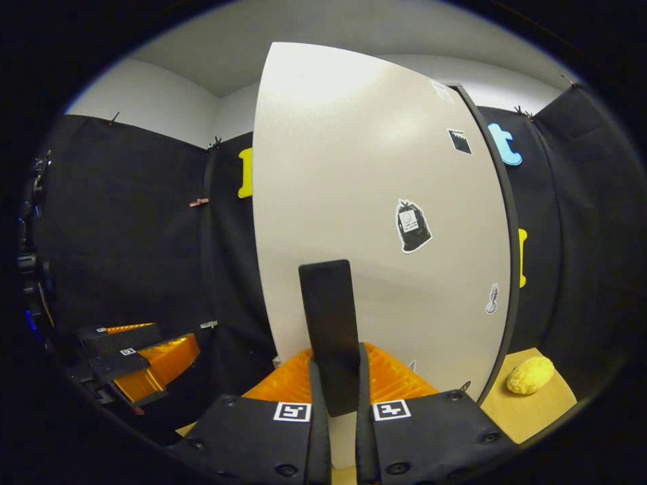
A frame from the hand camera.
The spot at pixel 180,283 sits 91 cm from the camera.
Measured from the camera, the spot at pixel 310,101 is 15 cm away.
From the viewpoint of this photo, the spot at pixel 340,127 is 15 cm away.
From the viewpoint of this photo, the spot at pixel 500,136 is 60 cm away.
The camera is separated from the spot at pixel 287,246 by 14 cm.
The camera is separated from the spot at pixel 343,226 by 15 cm.
Along the camera's viewing axis, the spot at pixel 178,308 is 91 cm out.
